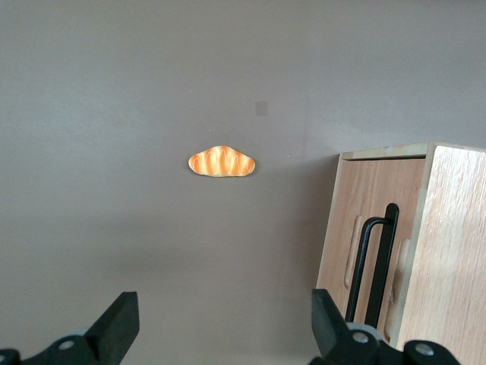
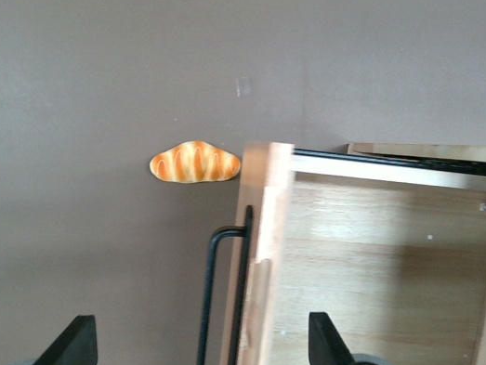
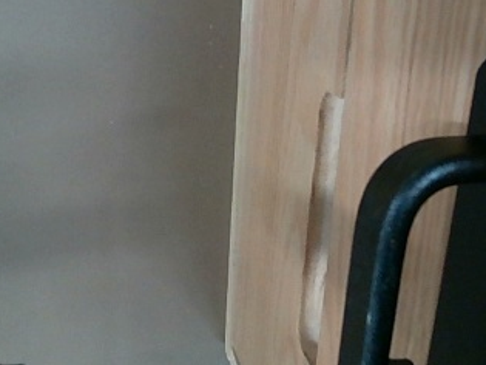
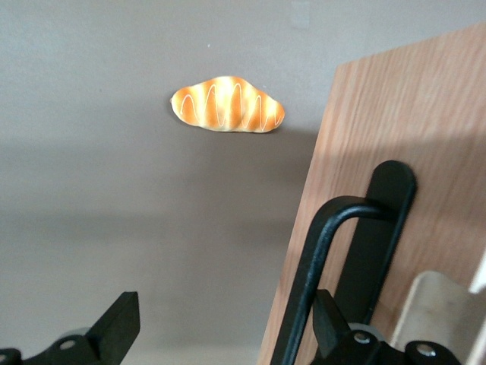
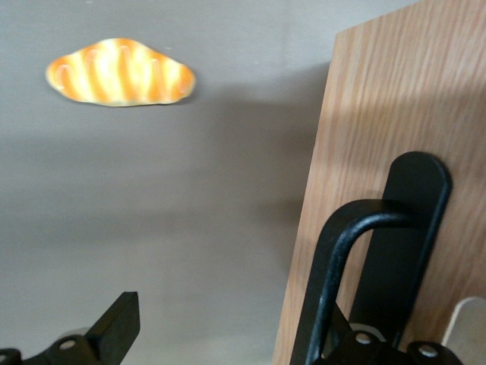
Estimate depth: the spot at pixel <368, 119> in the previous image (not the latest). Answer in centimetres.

approx. 17.3 cm

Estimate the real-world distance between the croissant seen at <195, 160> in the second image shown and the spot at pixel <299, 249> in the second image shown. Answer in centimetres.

approx. 22.1 cm

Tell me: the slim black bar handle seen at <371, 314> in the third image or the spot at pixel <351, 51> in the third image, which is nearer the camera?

the slim black bar handle seen at <371, 314> in the third image

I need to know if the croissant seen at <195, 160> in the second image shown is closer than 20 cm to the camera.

no

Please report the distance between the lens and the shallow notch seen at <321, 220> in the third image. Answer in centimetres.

approx. 25.4 cm

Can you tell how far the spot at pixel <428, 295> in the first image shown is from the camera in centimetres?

approx. 31.1 cm

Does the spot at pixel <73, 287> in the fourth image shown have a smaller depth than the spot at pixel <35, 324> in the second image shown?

yes

